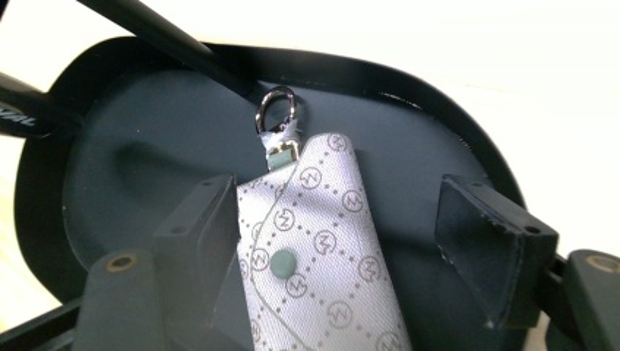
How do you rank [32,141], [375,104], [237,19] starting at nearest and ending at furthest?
[375,104] → [237,19] → [32,141]

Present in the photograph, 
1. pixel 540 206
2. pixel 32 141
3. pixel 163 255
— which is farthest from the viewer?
pixel 32 141

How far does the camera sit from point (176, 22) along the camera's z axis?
0.719 feet

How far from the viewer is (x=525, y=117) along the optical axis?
0.391 feet

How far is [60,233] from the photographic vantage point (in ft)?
0.726

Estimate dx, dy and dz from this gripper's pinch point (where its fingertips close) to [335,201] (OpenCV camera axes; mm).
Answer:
(1, 3, 5)

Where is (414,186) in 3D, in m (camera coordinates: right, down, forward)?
(0.042, 0.005, 0.128)

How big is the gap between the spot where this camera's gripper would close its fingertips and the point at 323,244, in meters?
0.019

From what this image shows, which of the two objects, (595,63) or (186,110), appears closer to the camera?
(595,63)

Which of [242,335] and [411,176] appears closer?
[411,176]

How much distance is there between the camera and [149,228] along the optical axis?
19.0 centimetres

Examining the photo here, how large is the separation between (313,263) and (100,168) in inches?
7.41

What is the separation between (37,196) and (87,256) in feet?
0.188

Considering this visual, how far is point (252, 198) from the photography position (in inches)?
5.25

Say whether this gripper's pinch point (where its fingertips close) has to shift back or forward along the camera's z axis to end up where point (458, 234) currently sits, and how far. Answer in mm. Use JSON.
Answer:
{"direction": "back", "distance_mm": 26}

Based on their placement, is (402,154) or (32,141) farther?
(32,141)

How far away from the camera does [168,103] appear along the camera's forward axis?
0.203 meters

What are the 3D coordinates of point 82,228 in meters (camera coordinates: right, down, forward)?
(-0.158, 0.037, 0.219)

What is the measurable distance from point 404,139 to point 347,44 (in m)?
0.060

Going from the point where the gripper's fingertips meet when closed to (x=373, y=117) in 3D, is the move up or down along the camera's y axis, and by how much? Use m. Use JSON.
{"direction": "up", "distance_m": 0.032}

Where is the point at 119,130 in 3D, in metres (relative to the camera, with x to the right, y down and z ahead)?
(-0.133, -0.031, 0.221)

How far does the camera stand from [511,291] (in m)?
0.068

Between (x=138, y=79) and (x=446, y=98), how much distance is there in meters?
0.207

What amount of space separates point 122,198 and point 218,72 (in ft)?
0.378

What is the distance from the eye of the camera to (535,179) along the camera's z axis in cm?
11.4

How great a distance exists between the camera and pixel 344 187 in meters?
0.118

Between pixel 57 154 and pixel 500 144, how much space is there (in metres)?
0.280
